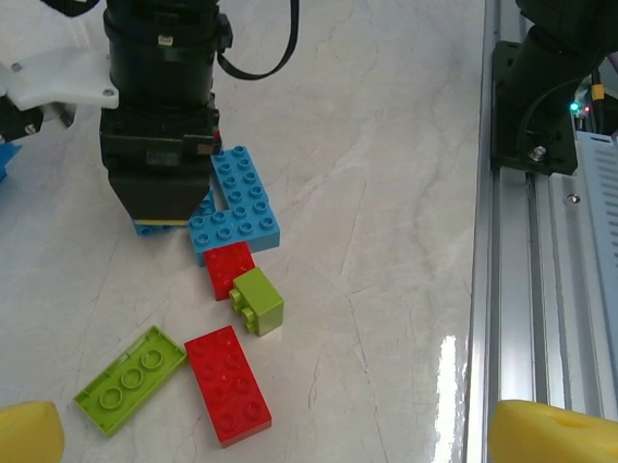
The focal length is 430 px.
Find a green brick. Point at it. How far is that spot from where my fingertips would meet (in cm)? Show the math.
Where the fingertips would meet: at (275, 424), depth ≈ 9.3 cm
Green brick: at (123, 387), depth ≈ 25.9 cm
Ahead = object depth - fingertip depth = 25.9 - 9.3 = 16.6 cm
Right of the fingertips ≈ -9.1 cm
Down from the fingertips ≈ 4.0 cm
Distance = sqrt(ahead^2 + right^2 + down^2) = sqrt(16.6^2 + (-9.1)^2 + 4.0^2) = 19.3 cm
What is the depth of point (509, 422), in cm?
8.6
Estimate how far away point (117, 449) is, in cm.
24.6
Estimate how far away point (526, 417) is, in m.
0.081
